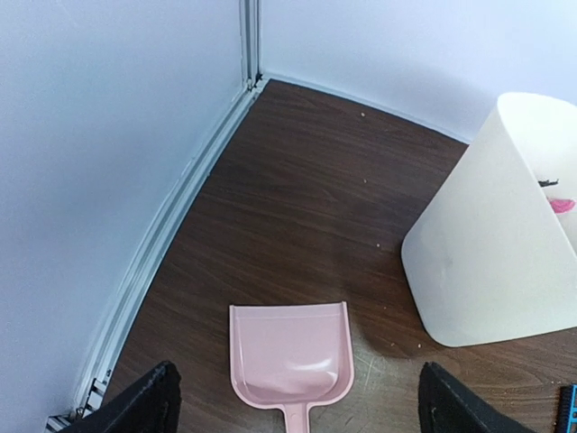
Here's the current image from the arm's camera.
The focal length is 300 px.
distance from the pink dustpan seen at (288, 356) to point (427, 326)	182 millimetres.
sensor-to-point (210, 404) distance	312 millimetres.
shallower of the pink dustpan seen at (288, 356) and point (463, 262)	Point (463, 262).
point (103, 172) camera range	284 millimetres.
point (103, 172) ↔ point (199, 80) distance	228 millimetres.
